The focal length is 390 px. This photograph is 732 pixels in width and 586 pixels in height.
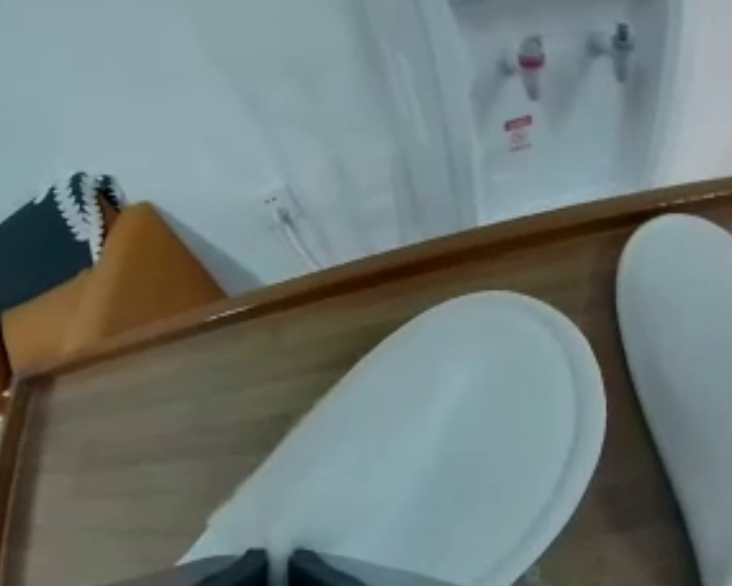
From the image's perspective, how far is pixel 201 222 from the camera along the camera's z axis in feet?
2.668

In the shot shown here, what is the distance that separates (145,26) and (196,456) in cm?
65.3

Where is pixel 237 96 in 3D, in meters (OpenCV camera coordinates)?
(-0.205, -0.345, 0.625)

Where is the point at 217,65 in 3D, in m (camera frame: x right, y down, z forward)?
(-0.225, -0.383, 0.579)

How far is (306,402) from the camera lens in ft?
0.651

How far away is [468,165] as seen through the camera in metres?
0.455

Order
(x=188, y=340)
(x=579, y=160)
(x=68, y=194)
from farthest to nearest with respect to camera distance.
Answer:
1. (x=68, y=194)
2. (x=579, y=160)
3. (x=188, y=340)

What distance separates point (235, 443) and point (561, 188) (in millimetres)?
524

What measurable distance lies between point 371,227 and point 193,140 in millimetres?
414

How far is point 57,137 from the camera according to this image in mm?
593

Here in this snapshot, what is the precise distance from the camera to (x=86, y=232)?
65.9 centimetres

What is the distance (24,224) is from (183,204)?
0.368 m

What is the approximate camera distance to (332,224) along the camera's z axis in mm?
867

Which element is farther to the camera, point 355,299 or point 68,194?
point 68,194

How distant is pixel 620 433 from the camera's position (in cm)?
15.6

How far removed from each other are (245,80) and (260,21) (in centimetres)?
10.1

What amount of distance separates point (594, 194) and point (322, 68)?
1.478ft

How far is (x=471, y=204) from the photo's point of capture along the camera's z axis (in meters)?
0.497

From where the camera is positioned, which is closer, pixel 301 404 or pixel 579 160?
pixel 301 404

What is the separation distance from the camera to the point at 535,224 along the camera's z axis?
0.211m

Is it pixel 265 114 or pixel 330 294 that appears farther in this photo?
pixel 265 114

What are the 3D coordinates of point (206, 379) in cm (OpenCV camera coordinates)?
(-9.8, 5.2, 22.1)

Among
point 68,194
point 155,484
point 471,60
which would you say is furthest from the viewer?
point 68,194
